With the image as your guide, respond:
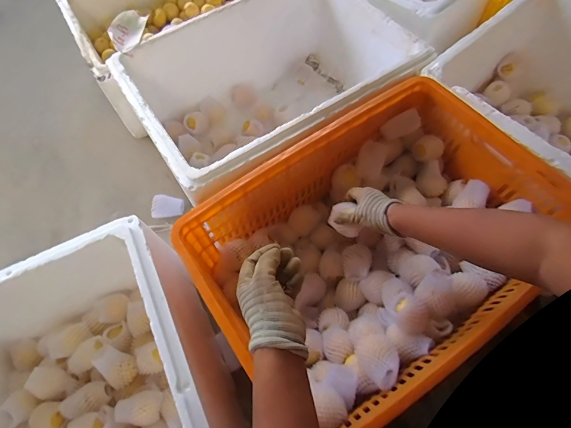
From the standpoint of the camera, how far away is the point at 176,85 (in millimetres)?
928

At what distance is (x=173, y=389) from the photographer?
0.49 metres

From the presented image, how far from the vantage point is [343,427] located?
499 mm

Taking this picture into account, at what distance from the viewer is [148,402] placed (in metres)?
0.65

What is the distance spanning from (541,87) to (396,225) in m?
0.74

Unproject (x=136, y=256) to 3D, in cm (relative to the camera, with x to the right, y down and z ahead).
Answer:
(-24.1, 6.9, 57.7)

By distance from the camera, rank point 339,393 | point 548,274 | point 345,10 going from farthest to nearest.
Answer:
point 345,10
point 339,393
point 548,274

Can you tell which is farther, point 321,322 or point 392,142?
point 392,142

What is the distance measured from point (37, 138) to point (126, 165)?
0.34 m

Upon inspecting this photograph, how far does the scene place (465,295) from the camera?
0.59m

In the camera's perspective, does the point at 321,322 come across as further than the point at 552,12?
No

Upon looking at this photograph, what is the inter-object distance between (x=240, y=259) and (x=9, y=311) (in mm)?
492

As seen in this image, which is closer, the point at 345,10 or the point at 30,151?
the point at 345,10

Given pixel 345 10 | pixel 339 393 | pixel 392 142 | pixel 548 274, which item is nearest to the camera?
pixel 548 274

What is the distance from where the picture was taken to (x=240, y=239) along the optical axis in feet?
2.45

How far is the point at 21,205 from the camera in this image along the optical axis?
1.01 m

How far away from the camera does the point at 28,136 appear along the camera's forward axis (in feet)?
3.50

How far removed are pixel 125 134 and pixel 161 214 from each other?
0.28m

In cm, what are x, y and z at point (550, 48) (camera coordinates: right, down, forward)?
(65.9, -41.3, 88.6)

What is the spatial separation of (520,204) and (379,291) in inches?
12.44

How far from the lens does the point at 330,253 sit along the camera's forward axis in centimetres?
75.5

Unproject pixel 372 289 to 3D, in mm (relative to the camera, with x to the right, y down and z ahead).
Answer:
(165, 143, 682)

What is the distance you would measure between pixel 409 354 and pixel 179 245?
40.6 centimetres
